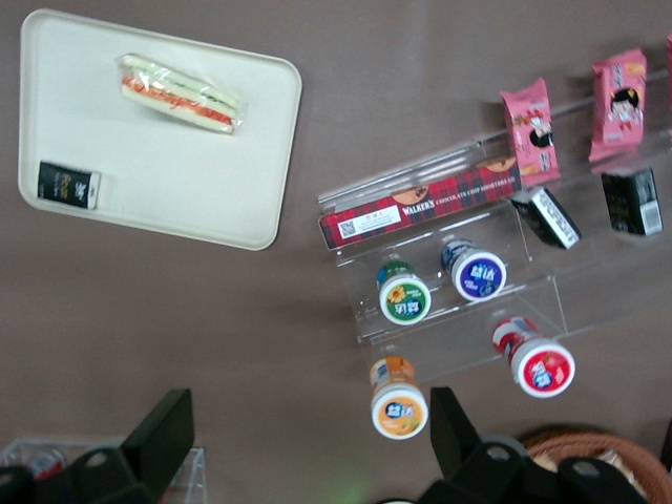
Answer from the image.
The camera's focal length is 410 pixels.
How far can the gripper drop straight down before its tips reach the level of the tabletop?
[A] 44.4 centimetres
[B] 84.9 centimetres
A
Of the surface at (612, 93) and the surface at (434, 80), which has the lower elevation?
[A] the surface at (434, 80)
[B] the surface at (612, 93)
A
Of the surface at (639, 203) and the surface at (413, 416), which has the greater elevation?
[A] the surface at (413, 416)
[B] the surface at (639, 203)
A
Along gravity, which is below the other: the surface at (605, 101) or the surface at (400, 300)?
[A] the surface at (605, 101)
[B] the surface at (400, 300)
A
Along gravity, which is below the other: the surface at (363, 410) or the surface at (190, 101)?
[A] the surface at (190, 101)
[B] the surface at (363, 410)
B
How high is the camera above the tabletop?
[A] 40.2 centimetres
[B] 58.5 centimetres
B
